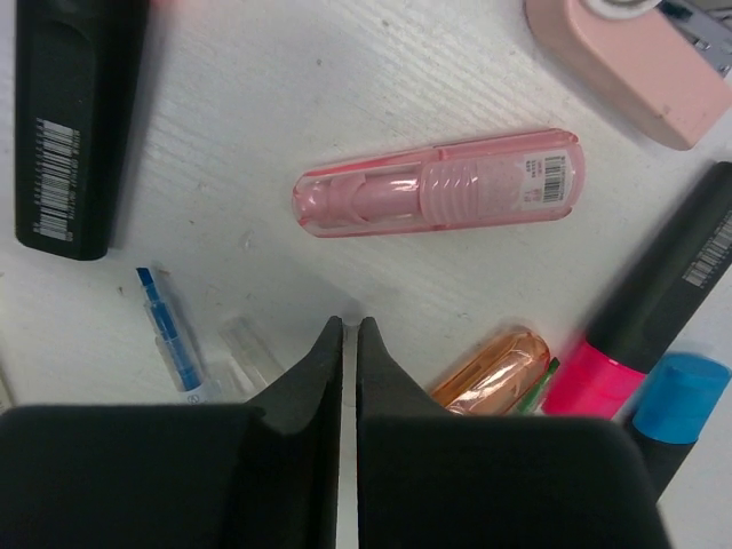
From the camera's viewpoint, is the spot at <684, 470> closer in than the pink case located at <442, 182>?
No.
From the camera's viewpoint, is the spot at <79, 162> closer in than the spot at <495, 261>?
Yes.
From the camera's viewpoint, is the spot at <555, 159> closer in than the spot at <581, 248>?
Yes.
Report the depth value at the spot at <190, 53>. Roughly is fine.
12 cm.
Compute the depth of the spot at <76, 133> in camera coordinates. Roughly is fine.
11 cm.
